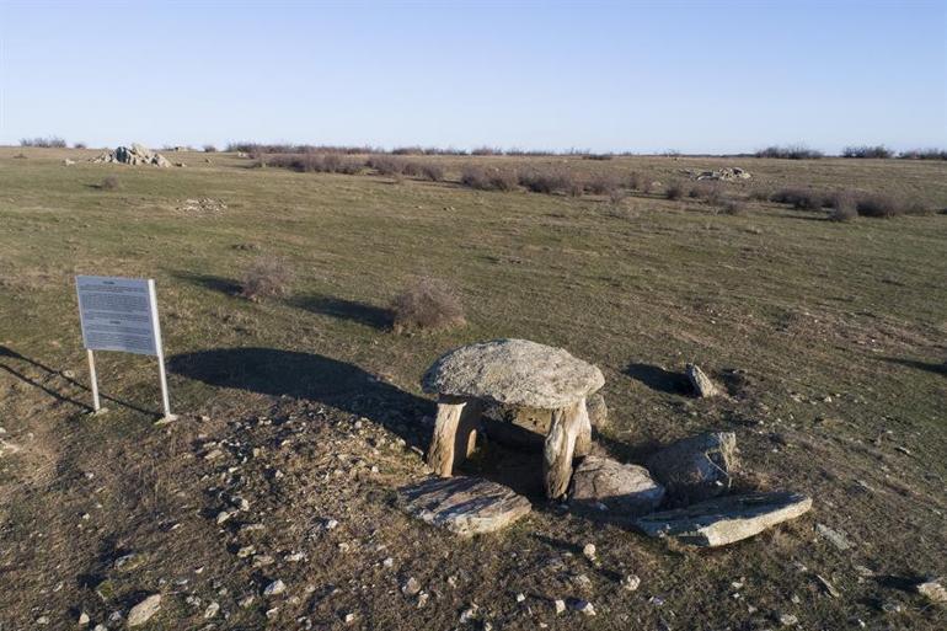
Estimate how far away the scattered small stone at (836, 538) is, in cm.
645.5
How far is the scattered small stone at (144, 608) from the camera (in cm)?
506.6
